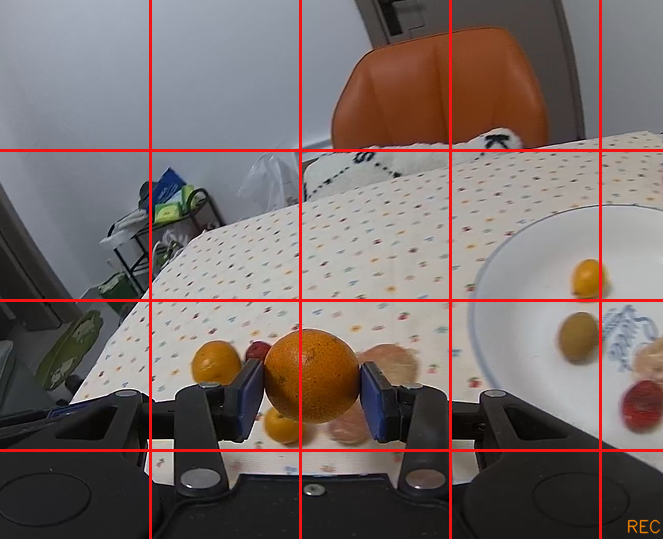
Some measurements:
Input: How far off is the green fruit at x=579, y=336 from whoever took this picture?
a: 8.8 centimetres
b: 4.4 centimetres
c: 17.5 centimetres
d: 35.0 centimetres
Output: c
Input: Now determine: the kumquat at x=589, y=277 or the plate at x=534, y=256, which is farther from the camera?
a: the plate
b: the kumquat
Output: a
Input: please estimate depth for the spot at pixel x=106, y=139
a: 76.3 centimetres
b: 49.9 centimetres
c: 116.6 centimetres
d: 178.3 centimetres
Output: d
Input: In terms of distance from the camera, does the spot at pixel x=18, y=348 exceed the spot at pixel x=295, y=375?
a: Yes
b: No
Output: a
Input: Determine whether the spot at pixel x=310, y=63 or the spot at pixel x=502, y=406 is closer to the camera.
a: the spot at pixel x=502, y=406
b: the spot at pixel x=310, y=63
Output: a
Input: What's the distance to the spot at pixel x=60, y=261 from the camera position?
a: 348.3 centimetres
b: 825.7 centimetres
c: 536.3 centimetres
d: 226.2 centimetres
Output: d
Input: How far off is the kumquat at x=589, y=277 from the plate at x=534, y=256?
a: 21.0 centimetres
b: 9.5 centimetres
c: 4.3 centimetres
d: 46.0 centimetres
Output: c
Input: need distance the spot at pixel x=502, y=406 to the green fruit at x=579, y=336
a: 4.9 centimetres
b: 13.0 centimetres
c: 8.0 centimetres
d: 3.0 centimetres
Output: b
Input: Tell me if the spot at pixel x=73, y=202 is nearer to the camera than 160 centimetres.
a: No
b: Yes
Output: a
